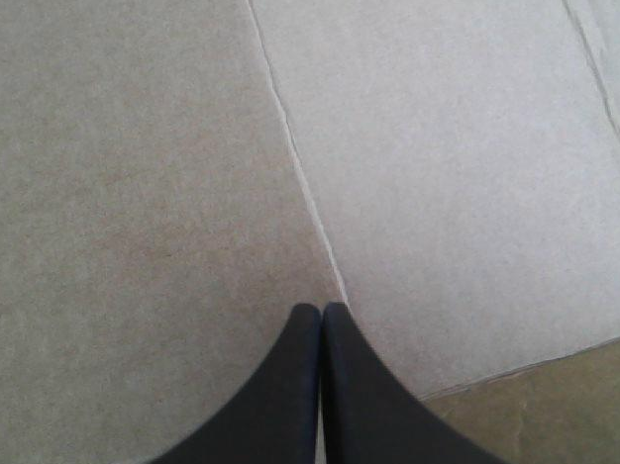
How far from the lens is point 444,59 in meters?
0.165

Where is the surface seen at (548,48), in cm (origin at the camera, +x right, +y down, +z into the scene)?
(7.8, -6.0, 16.0)

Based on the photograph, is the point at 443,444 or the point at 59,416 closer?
the point at 443,444

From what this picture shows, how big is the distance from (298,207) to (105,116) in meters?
0.083

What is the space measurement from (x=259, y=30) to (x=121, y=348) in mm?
130

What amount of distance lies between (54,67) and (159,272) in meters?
0.090

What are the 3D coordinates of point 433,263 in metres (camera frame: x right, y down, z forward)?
(0.042, 0.011, 0.168)

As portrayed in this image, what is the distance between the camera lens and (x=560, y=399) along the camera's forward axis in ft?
0.523

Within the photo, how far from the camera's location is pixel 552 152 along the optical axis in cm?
16.0

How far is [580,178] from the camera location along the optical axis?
0.523 ft

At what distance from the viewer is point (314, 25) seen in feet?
0.562

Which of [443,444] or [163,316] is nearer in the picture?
[443,444]

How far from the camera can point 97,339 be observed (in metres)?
0.191

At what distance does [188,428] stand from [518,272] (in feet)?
0.426

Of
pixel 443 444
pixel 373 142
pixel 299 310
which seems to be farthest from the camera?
pixel 373 142

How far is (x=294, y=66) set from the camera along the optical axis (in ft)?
0.567

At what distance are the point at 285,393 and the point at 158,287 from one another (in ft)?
0.384

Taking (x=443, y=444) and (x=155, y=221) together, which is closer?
(x=443, y=444)

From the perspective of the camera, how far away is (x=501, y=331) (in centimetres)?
16.6

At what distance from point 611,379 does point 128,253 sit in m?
0.171

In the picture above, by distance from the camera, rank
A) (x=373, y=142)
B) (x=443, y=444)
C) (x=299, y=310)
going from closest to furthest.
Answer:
(x=443, y=444), (x=299, y=310), (x=373, y=142)

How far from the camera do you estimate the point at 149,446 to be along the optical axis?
18.8cm

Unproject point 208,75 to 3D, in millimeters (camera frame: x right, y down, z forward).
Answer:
(-37, -58, 179)
